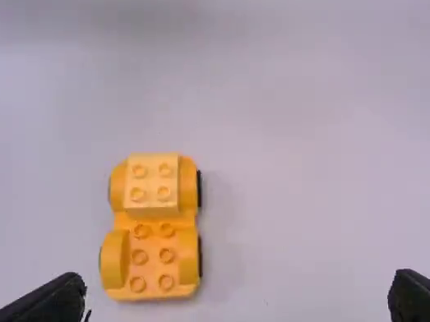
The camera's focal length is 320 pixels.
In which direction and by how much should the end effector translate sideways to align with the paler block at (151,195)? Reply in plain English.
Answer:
With respect to the gripper tips, the lateral displacement of the paler block at (151,195) is 5.3 cm to the left.
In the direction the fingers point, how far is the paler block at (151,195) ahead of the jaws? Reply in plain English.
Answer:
The axial distance from the jaws to the paler block at (151,195) is 9.8 cm.
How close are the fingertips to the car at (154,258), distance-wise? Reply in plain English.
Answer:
The gap between the jaw tips and the car at (154,258) is about 11.2 cm.
